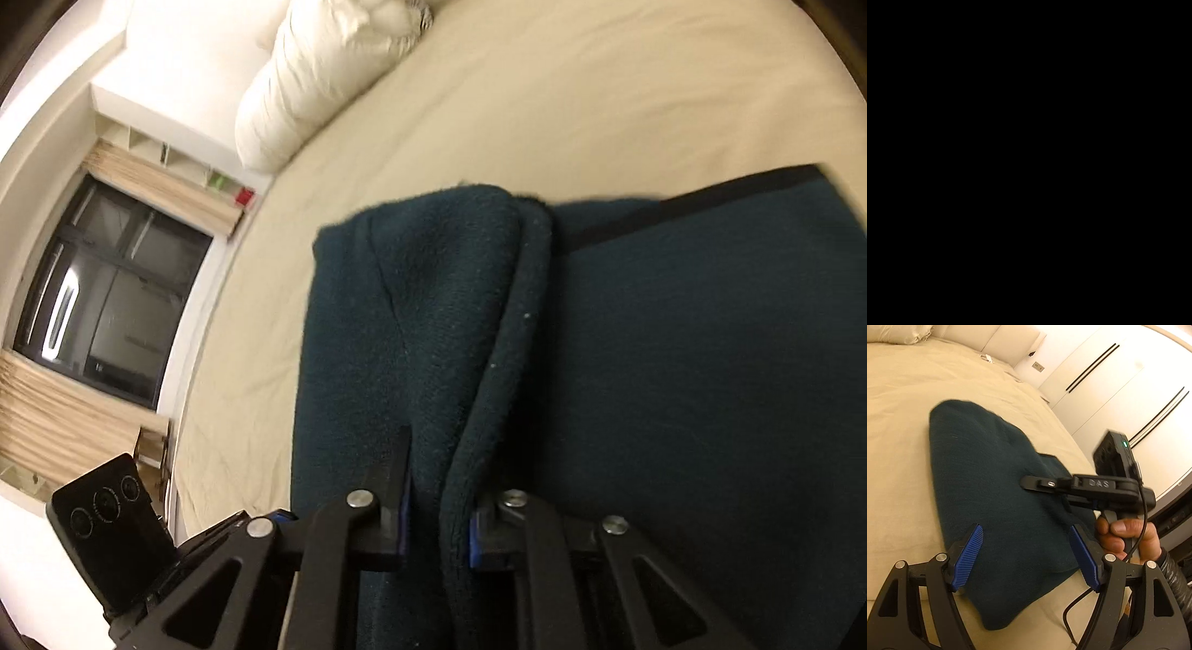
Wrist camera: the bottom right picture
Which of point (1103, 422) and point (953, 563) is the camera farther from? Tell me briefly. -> Point (1103, 422), I'd say.
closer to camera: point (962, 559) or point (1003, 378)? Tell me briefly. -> Point (962, 559) is closer to the camera.
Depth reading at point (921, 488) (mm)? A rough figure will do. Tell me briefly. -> About 189 millimeters.
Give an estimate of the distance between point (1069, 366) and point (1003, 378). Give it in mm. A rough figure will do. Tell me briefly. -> roughly 1460 millimeters
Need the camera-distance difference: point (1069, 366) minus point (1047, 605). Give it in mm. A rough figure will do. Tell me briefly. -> 1467 millimeters farther.
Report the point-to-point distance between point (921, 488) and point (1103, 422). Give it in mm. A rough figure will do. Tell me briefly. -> approx 1759 millimeters
